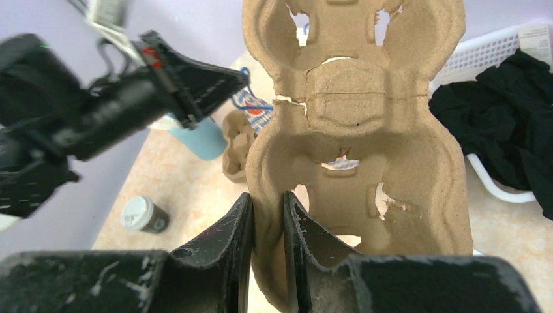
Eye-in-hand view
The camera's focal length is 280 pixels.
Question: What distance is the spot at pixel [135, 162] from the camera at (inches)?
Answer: Around 36.6 inches.

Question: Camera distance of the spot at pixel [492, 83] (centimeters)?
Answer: It's roughly 58.2 centimeters from the lens.

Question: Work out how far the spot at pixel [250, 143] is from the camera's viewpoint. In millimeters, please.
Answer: The depth is 713 millimeters.

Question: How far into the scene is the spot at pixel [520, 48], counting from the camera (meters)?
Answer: Around 0.580 meters.

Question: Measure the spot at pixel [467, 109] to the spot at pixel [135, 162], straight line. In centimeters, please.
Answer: roughly 92.6 centimeters

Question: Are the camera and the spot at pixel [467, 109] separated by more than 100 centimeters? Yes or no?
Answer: No.

